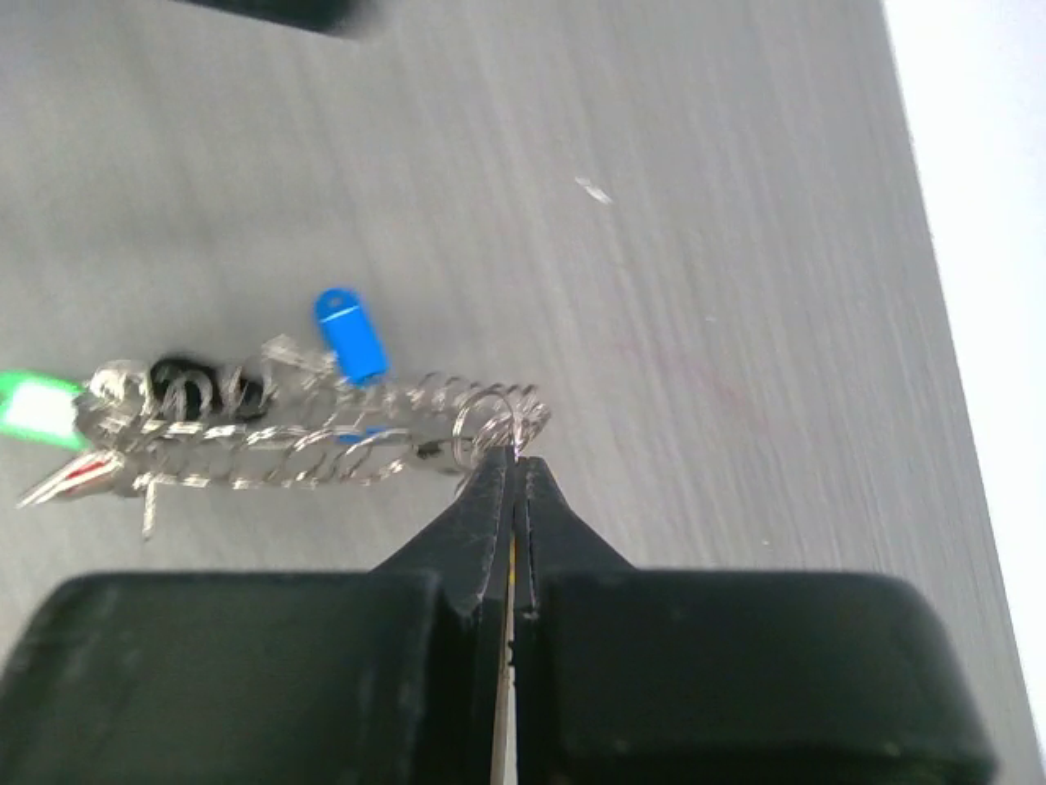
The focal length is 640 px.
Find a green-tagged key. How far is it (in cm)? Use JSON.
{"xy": [38, 409], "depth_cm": 24.1}
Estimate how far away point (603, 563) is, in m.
0.084
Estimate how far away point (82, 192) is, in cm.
25.2
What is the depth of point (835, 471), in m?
0.459
